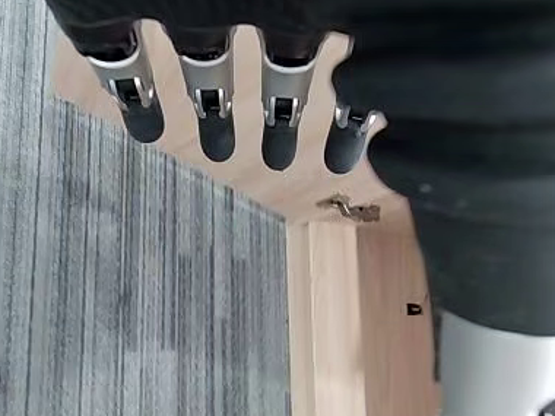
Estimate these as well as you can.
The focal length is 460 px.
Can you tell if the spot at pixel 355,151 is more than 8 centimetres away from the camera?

yep

